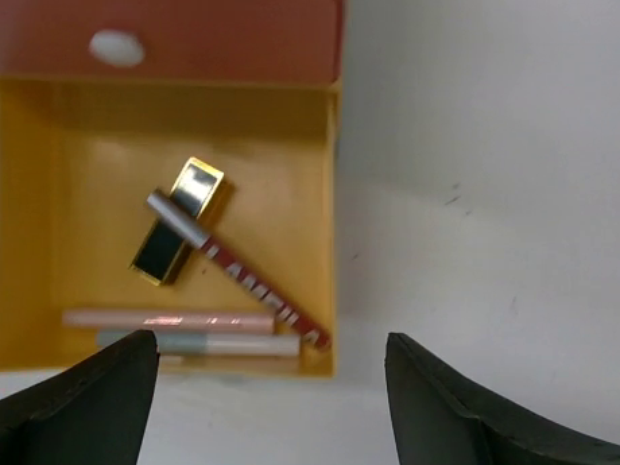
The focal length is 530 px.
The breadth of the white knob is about 2.1 centimeters.
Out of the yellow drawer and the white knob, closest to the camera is the white knob.
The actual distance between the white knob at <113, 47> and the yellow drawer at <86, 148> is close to 13.0 centimeters.
